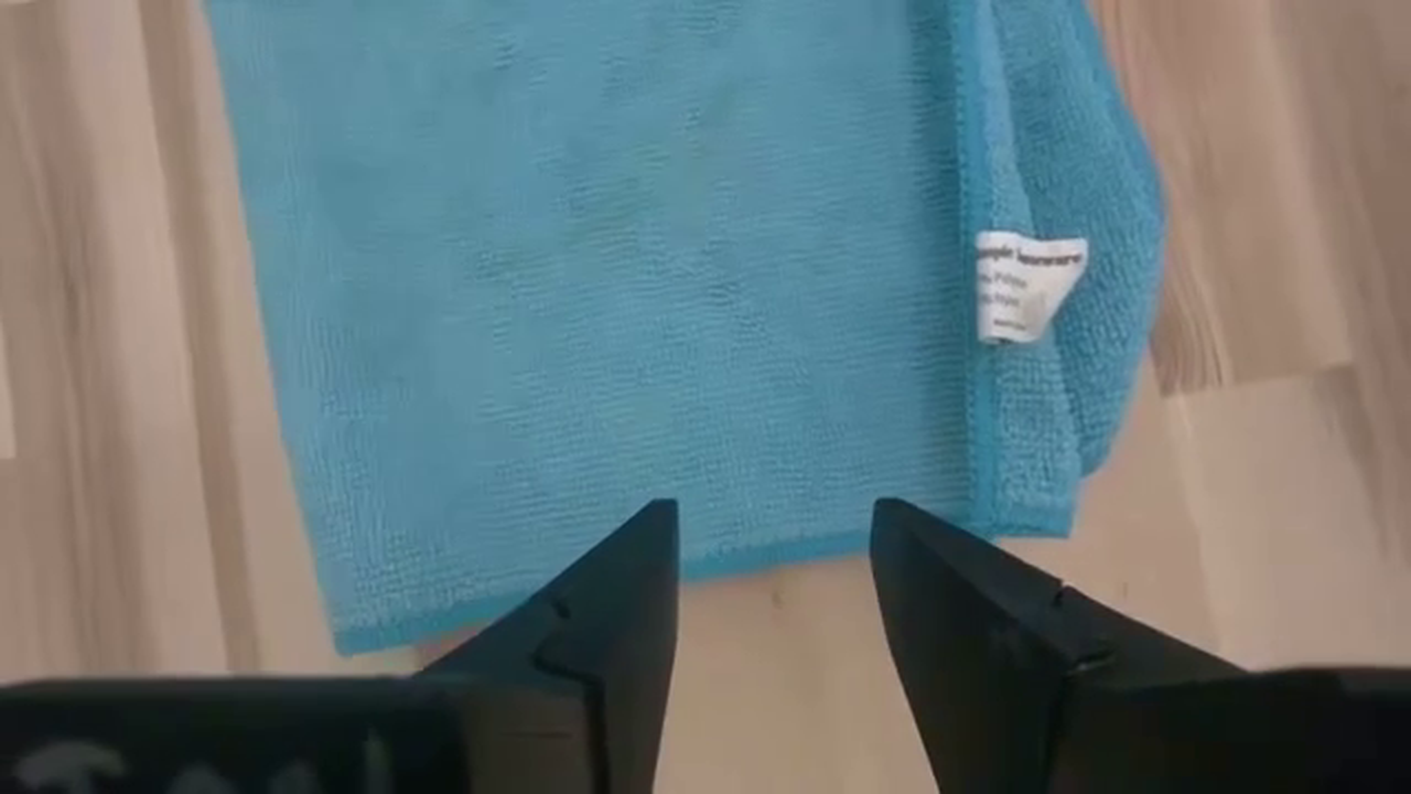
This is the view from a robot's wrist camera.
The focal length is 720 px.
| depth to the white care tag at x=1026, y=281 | 15.0 centimeters |
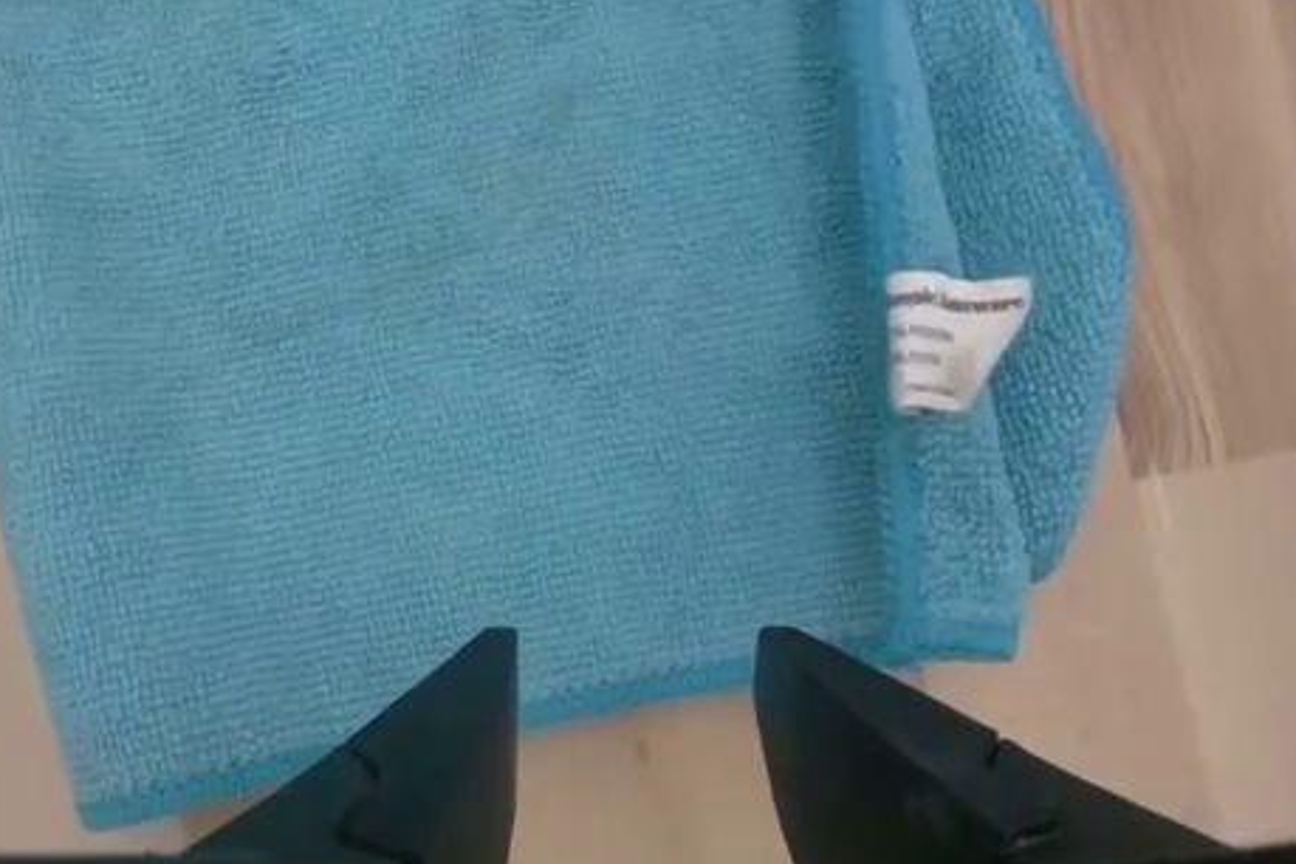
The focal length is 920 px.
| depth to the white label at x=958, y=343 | 15.2 centimeters |
